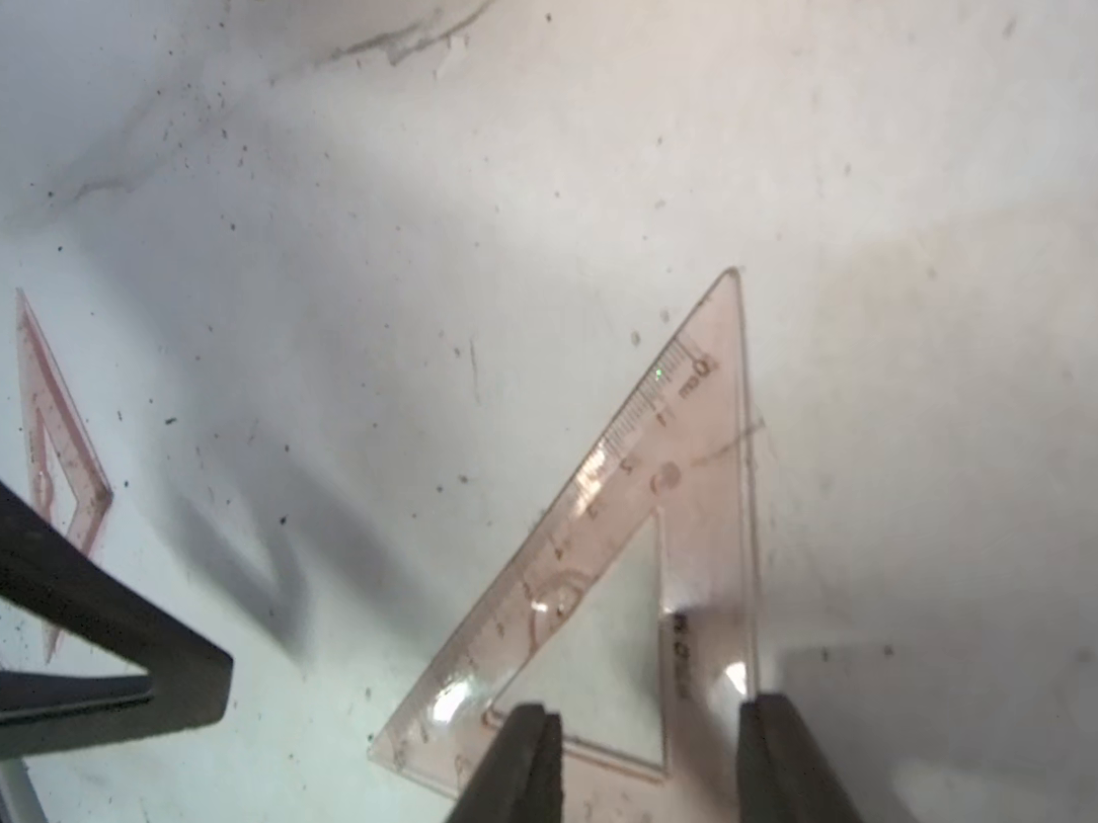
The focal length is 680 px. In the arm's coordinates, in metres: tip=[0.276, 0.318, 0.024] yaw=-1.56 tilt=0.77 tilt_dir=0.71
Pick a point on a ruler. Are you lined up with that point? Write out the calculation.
Ruler: at (668, 466)
Where the gripper would land if lowered vertically: (691, 706)
Error right in the image ≈ -0.004 m
Error up in the image ≈ 0.035 m
Image right, in the arm's axes = (cos(yaw), sin(yaw)) = (cos(-1.56), sin(-1.56)) = (0.011, -1.000)
Image up, in the arm's axes = (-sin(yaw), cos(yaw)) = (1.000, 0.011)
Move = error right * image right + error up * image up = -0.004 * (0.011, -1.000) + 0.035 * (1.000, 0.011) = (0.035, 0.004) m
Goal = tip + move = (0.276, 0.318) + (0.035, 0.004) = (0.311, 0.322) m
Length of the move = sqrt(0.035^2 + 0.004^2) = 0.035 m
Lined up (within 0.02 m)? 0.035 >= 0.02, so no
